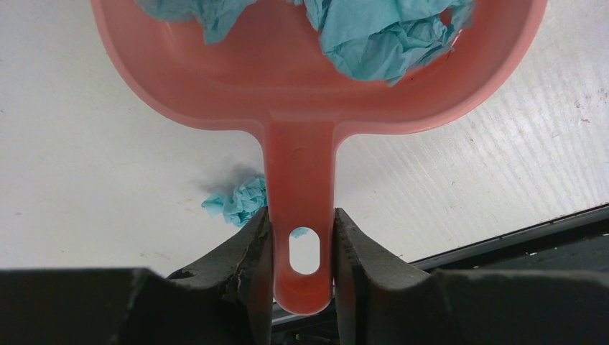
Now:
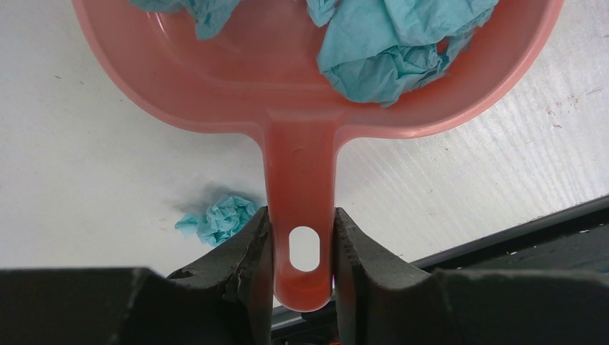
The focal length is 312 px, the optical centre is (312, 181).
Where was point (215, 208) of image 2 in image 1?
[243, 187]
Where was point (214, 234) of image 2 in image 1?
[238, 214]
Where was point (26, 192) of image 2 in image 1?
[65, 165]
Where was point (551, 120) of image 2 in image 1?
[579, 114]
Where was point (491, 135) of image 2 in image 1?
[517, 127]
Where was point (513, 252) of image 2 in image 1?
[532, 253]
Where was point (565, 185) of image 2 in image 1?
[590, 183]
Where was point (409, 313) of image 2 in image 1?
on the gripper
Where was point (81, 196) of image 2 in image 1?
[115, 172]
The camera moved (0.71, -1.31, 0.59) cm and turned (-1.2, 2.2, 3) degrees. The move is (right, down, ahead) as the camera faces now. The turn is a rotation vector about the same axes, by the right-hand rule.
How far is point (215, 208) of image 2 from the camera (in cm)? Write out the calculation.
Same point in image 1: (243, 187)
Lens distortion: small
Corrected for the turn = (243, 187) rotated by (1.2, -2.2, -3) degrees = (231, 184)
Shift in y = 184 - 208 = -24 px
Pixels from centre = 184 - 181 = 3 px
Depth = (focal length * move down - pixels from centre * move ahead) / shift = (312 * (-1.31) - 3 * 0.59) / (-24) = (-408.72 - 1.77) / (-24) = -410.49 / (-24) = 17.1 cm
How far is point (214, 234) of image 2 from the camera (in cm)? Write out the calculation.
Same point in image 1: (238, 214)
Lens distortion: small
Corrected for the turn = (238, 214) rotated by (1.2, -2.2, -3) degrees = (227, 212)
Shift in y = 212 - 234 = -22 px
Pixels from centre = 212 - 181 = 31 px
Depth = (focal length * move down - pixels from centre * move ahead) / shift = (312 * (-1.31) - 31 * 0.59) / (-22) = (-408.72 - 18.29) / (-22) = -427.01 / (-22) = 19.4 cm
